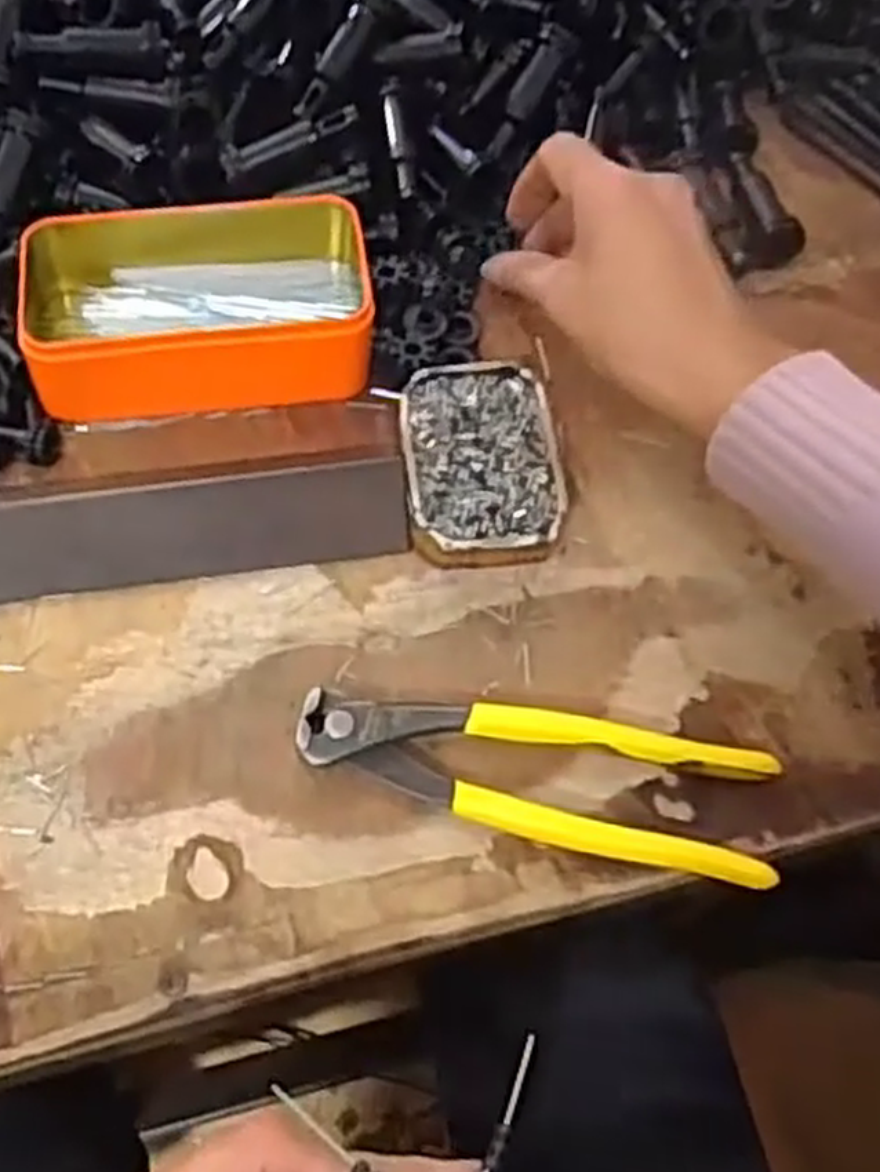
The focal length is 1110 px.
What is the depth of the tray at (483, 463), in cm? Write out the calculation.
Opposite edges: (483, 361), (483, 564)
Actual size across the line of sight ≈ 8.3 cm
Size in pixels = 564 − 361 = 203 px
Distance from the camera = focal length × actual size / size in pixels = 1110 × 8.3 / 203 = 45.4 cm
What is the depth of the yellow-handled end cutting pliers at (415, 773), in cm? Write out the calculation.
Opposite edges: (304, 763), (765, 861)
Actual size across the line of sight ≈ 16.8 cm
Size in pixels = √((765 − 304)² + (861 − 763)²) = 471 px
Distance from the camera = focal length × actual size / size in pixels = 1110 × 16.8 / 471 = 39.6 cm
